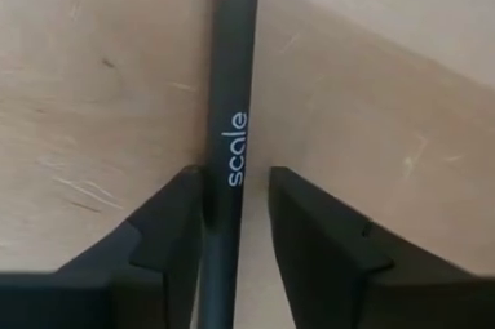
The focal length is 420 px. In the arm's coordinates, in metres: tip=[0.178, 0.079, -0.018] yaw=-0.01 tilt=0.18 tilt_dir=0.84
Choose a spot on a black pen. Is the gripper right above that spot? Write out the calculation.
Black pen: pixel (233, 43)
Going straight down, the gripper lands at: (239, 189)
Offset right in the picture ≈ -0.004 m
Offset up in the picture ≈ 0.038 m
Picture right, in the arm's axes = (cos(yaw), sin(yaw)) = (cos(-0.01), sin(-0.01)) = (1.000, -0.010)
Picture up, in the arm's axes = (-sin(yaw), cos(yaw)) = (0.010, 1.000)
Move = offset right × picture right + offset up × picture up = -0.004 × (1.000, -0.010) + 0.038 × (0.010, 1.000) = (-0.004, 0.038) m
Goal = tip + move = (0.178, 0.079) + (-0.004, 0.038) = (0.174, 0.117) m
Length of the move = √((-0.004)² + 0.038²) = 0.038 m
Lined up (within 0.02 m)? 0.038 ≥ 0.02, so no
